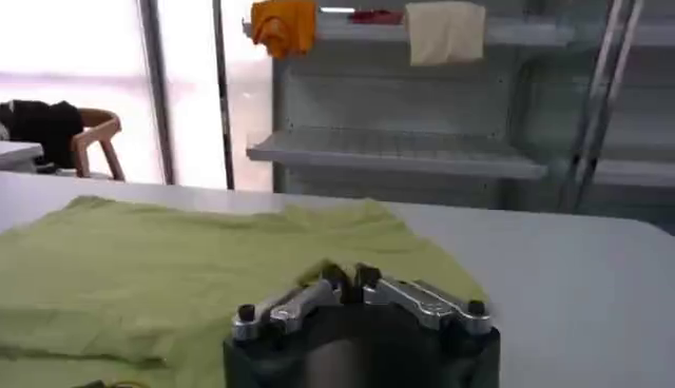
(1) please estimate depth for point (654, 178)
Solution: The depth is 97.8cm.
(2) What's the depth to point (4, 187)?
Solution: About 55.0cm from the camera.
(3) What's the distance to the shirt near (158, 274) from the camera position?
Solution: About 33.4cm from the camera.
